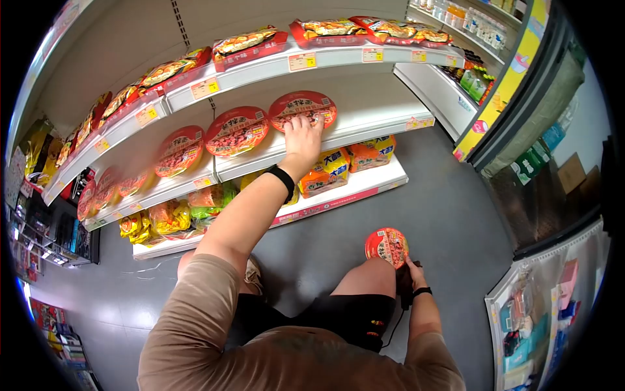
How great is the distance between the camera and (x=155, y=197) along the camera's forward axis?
0.486 meters

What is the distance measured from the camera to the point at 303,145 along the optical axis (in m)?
0.438

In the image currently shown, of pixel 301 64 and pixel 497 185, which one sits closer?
pixel 301 64

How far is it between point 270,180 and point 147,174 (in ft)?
1.402

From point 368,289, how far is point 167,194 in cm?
66.7

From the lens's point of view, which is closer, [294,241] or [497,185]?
[294,241]

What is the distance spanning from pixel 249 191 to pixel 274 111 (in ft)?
0.951

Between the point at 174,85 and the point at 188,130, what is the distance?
0.269 m

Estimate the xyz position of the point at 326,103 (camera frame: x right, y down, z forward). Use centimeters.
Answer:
(4.5, -23.7, 54.3)

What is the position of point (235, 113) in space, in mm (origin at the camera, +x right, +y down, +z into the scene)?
(-223, -217, 538)

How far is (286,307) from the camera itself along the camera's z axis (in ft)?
2.393

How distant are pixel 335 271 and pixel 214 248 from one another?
0.686 m

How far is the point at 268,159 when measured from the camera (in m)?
0.541

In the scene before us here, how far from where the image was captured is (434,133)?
122.7 centimetres

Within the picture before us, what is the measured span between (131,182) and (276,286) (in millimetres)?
708

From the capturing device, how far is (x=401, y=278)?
2.223 feet

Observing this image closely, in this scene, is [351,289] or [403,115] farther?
[403,115]

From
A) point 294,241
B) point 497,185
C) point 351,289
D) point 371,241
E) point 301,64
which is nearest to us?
point 301,64

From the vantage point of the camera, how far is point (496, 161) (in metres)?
0.934

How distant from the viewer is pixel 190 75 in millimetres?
269

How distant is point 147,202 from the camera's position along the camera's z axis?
1.583ft

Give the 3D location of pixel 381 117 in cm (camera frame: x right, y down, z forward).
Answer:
(22.7, -21.9, 58.9)

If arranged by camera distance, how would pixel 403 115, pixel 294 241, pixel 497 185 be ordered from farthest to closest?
pixel 497 185
pixel 294 241
pixel 403 115
